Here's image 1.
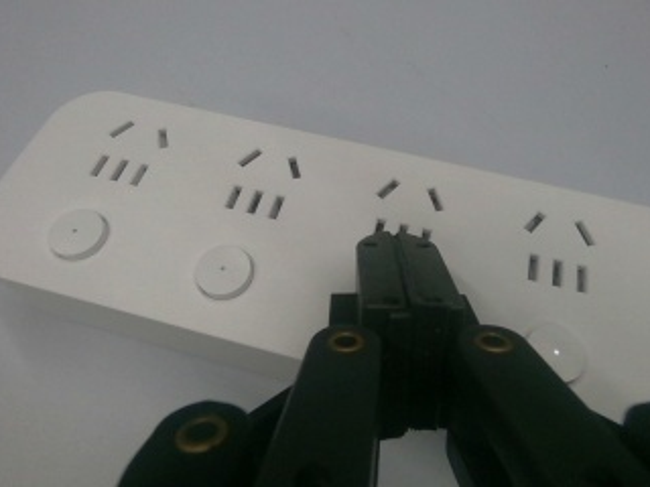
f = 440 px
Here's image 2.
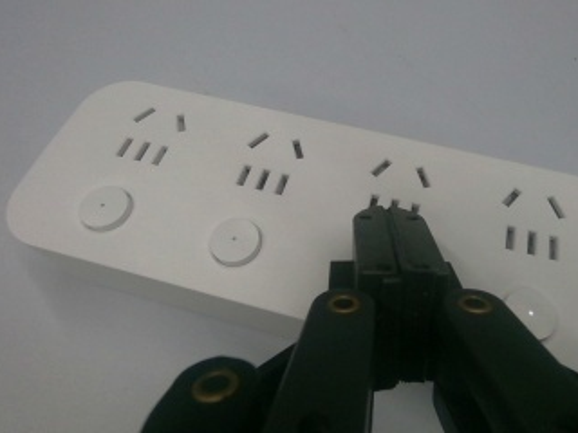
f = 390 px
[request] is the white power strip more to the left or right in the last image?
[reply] left
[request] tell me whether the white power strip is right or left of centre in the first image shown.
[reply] left
